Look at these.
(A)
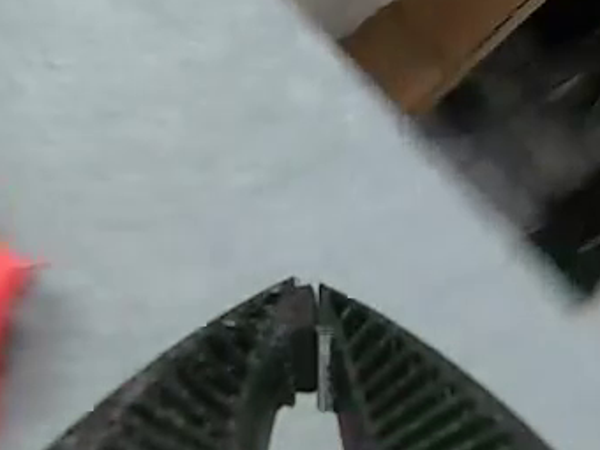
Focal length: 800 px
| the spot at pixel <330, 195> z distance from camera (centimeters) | 44.8 |
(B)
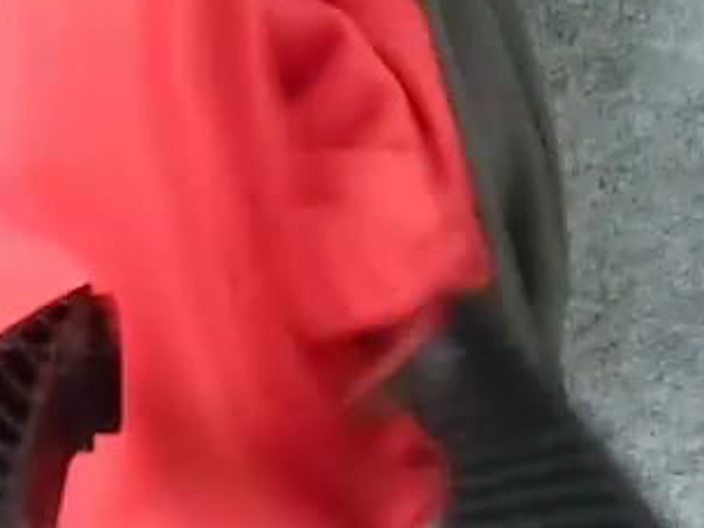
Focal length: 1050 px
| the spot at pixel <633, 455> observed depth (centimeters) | 27.0 |
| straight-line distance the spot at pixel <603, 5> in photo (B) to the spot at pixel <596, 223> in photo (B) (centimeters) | 5.0 |
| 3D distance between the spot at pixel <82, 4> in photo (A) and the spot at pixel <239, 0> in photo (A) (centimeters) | 9.0 |
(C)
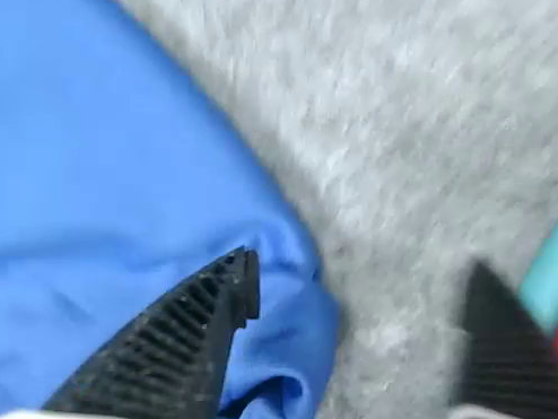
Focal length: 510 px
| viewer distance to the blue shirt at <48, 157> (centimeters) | 16.6 |
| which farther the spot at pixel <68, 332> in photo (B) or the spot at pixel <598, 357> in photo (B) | spot at pixel <598, 357> in photo (B) |
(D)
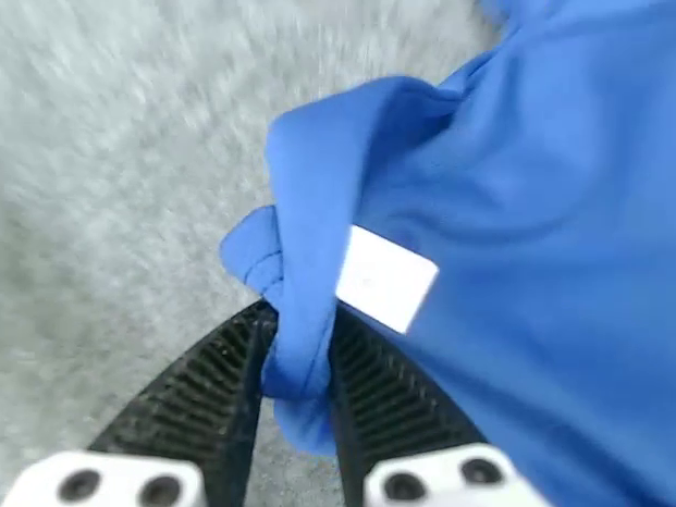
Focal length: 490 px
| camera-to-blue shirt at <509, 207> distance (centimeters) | 17.1 |
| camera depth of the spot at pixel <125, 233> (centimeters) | 20.5 |
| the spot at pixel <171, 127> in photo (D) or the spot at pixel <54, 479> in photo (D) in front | spot at pixel <54, 479> in photo (D) |
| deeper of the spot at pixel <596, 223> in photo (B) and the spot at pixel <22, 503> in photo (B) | spot at pixel <596, 223> in photo (B) |
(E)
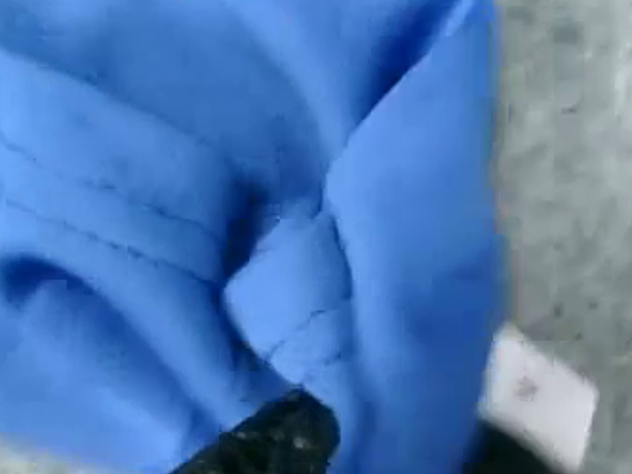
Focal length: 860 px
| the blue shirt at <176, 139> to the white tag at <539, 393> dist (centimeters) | 7.4 |
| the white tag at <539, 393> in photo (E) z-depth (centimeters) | 14.7 |
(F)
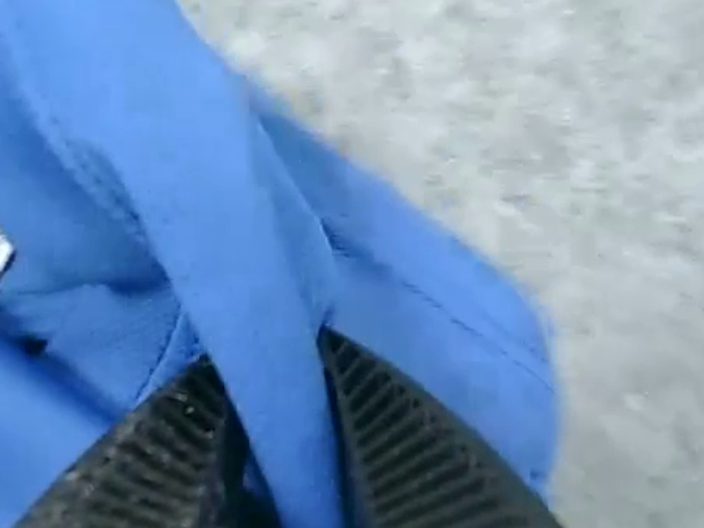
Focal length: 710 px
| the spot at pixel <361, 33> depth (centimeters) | 16.6 |
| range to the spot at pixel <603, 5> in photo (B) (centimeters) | 24.3 |
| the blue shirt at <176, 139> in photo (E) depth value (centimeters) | 13.5 |
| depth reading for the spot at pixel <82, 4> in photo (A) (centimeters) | 44.3 |
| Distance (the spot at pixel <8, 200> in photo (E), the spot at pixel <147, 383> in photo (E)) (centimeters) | 3.7 |
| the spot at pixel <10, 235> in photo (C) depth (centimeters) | 17.3 |
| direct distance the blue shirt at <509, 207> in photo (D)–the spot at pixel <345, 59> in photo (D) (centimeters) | 8.8 |
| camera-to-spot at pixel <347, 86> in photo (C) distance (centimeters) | 16.9 |
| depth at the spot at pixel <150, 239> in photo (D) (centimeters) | 20.5 |
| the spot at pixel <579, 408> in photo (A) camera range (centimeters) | 45.1 |
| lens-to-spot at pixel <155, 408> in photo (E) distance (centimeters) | 14.8 |
